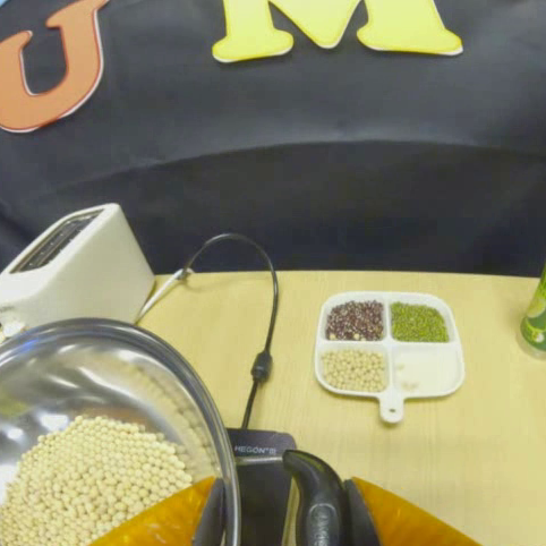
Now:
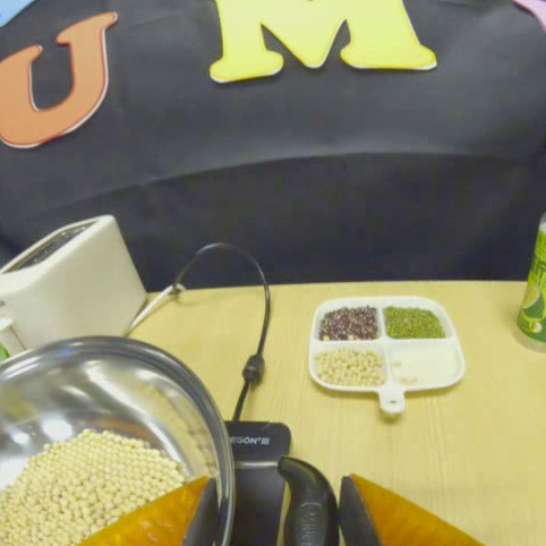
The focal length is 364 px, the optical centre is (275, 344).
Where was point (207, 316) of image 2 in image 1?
[216, 305]
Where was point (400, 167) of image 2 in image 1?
[415, 155]
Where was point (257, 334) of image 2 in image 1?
[265, 329]
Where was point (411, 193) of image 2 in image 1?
[425, 182]
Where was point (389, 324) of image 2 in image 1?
[394, 323]
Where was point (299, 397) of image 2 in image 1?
[304, 398]
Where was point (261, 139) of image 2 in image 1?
[270, 123]
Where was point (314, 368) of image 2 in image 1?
[319, 369]
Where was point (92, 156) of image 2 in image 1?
[93, 140]
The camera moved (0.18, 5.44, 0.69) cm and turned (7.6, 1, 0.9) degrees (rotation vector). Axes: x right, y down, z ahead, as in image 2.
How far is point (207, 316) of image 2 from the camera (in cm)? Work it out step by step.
In image 1: (216, 305)
Lens distortion: too large to triangulate
Estimated depth ≈ 50.3 cm
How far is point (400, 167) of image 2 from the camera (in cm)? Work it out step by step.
In image 1: (415, 155)
Lens distortion: too large to triangulate
Estimated depth ≈ 49.4 cm
